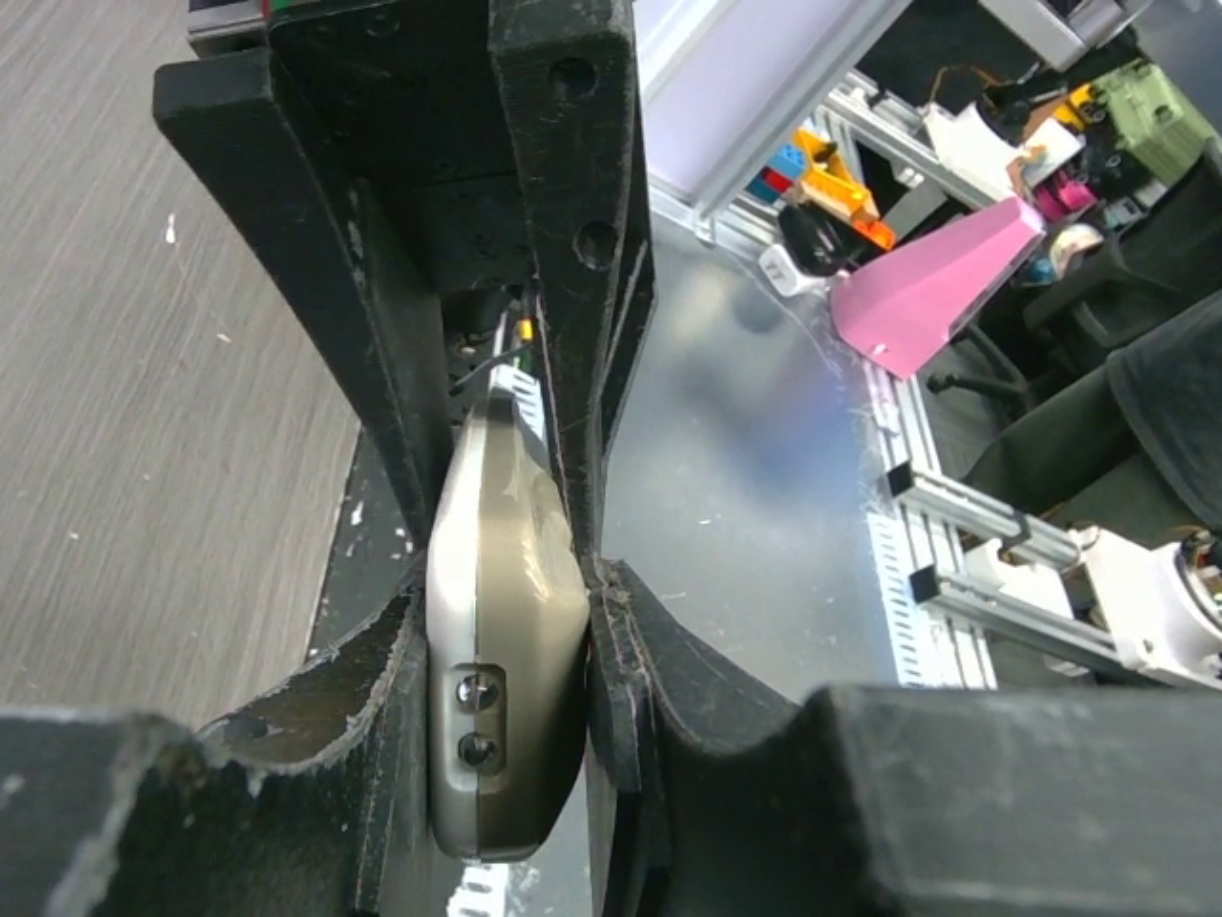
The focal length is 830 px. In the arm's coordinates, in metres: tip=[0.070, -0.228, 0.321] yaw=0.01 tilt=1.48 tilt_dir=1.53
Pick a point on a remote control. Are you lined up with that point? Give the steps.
Remote control: pixel (497, 516)
Spot straight below the gripper: (213, 842)
Offset right in the image ≈ -0.020 m, ignoring height (the point only appears right of the landing spot because of the viewpoint)
Offset up in the image ≈ -0.013 m, ignoring height (the point only appears above the landing spot because of the viewpoint)
Image right, in the arm's axes = (cos(yaw), sin(yaw)) = (cos(0.01), sin(0.01)) = (1.000, 0.010)
Image up, in the arm's axes = (-sin(yaw), cos(yaw)) = (-0.010, 1.000)
Move = offset right × image right + offset up × image up = -0.020 × (1.000, 0.010) + (-0.013) × (-0.010, 1.000) = (-0.020, -0.013) m
Goal = tip + move = (0.070, -0.228) + (-0.020, -0.013) = (0.050, -0.241) m
Distance to move = √((-0.020)² + (-0.013)²) = 0.024 m
Lined up (within 0.02 m)? 0.024 ≥ 0.02, so no
